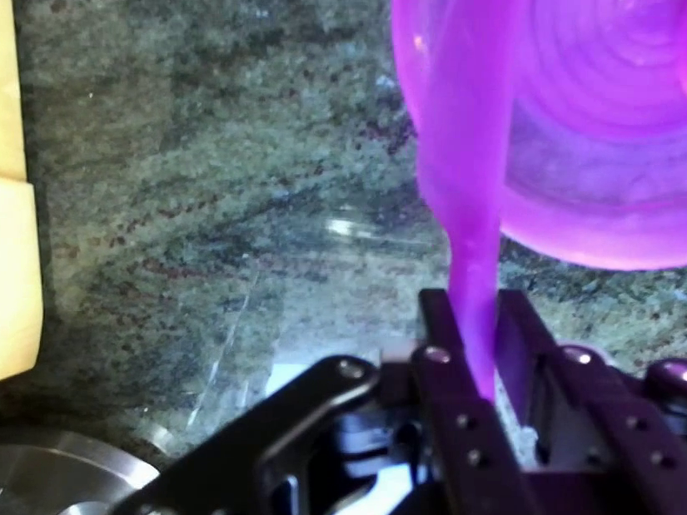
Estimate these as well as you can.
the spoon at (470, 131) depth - 14.8 cm.
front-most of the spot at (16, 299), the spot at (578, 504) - The spot at (578, 504).
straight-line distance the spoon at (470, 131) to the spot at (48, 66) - 20.9 cm.
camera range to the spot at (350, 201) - 29.1 cm.
